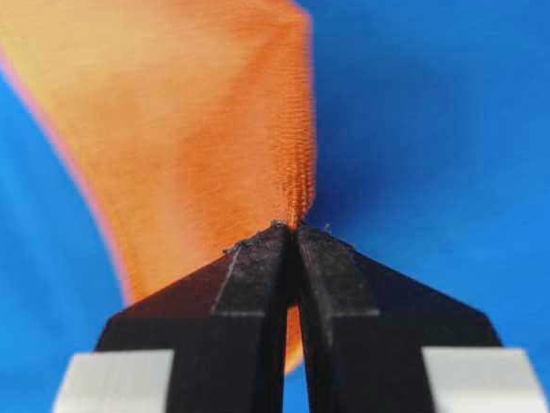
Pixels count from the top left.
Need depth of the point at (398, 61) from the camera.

28.5 cm from the camera.

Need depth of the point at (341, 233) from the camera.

27.9 cm from the camera.

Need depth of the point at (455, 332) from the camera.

7.9 cm from the camera.

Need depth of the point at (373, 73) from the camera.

28.5 cm from the camera.

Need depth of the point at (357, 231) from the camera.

27.8 cm from the camera.

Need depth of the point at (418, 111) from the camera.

28.1 cm from the camera.

